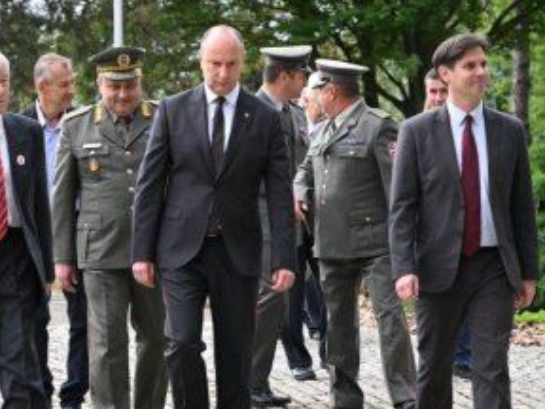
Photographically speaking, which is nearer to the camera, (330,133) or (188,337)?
(188,337)

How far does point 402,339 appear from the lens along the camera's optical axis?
10.6m

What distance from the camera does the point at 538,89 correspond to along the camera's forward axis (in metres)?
45.7

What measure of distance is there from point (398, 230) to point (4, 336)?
1.83 meters

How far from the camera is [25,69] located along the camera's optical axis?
32.0 meters

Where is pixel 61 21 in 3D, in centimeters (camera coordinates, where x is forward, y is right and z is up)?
(3265, -361, 313)

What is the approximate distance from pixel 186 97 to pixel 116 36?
2239cm

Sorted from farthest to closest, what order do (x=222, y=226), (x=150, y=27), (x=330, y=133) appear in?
(x=150, y=27)
(x=330, y=133)
(x=222, y=226)

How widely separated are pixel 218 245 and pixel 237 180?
294 mm

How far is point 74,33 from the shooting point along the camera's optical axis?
32654 millimetres

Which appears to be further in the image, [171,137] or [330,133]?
[330,133]

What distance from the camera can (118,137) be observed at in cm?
958

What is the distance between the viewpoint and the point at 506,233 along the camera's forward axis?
27.1ft

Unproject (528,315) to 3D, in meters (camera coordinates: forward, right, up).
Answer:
(16.39, 2.19, -0.95)

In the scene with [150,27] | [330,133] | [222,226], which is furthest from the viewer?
[150,27]

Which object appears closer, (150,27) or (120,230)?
(120,230)

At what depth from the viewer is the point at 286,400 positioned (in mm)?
11082

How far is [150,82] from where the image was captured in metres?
34.4

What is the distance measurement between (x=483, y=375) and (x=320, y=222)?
2.82 meters

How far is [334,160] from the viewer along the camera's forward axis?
10.8m

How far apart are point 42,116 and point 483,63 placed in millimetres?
3206

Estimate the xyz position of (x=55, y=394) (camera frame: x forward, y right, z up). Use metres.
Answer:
(11.82, -1.34, -1.18)

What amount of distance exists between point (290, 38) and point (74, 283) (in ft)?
75.5
